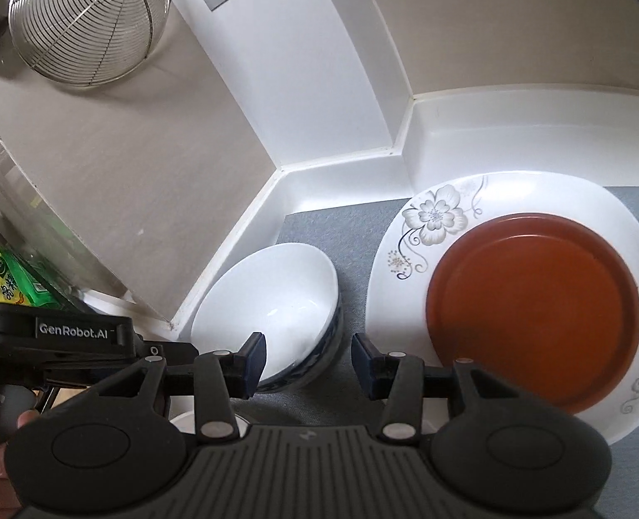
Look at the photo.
Find the white flowered plate. Give the pixel, then the depth in centimetres.
Answer:
(437, 220), 24 centimetres
Give the pixel coordinates of the red-brown plate.
Answer:
(532, 310)
Would you say pixel (510, 286) lies more than 30 centimetres from where the camera is?
Answer:
No
